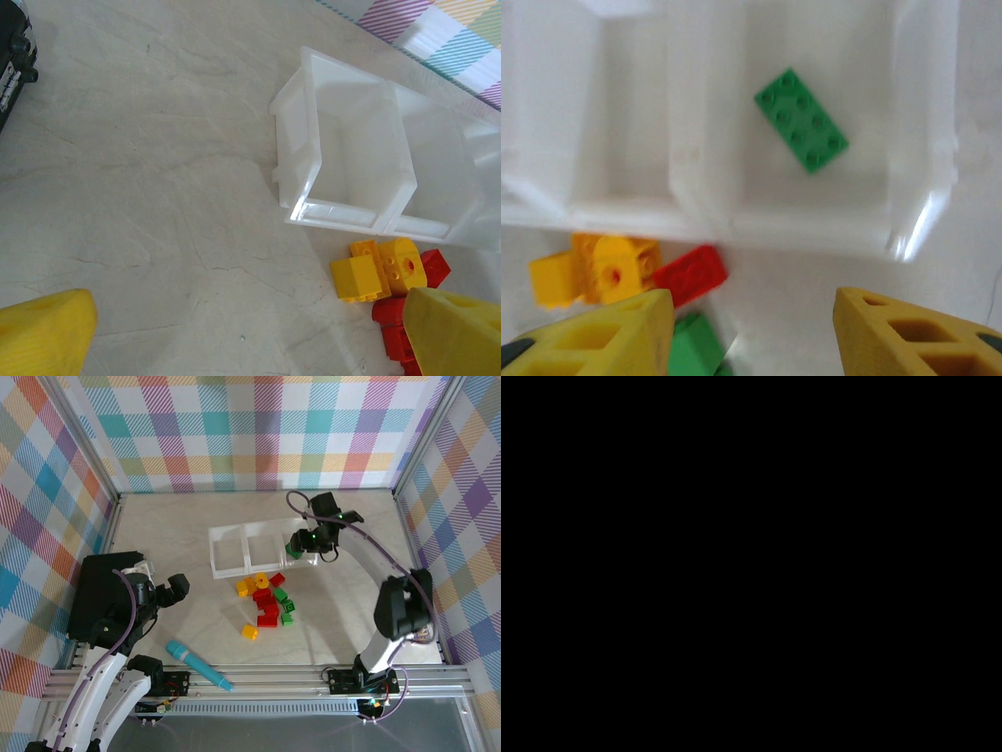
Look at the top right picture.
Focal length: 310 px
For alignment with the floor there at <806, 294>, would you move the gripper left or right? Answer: Right, that's it.
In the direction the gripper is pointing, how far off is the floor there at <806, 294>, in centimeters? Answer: 10.0 centimeters or so.
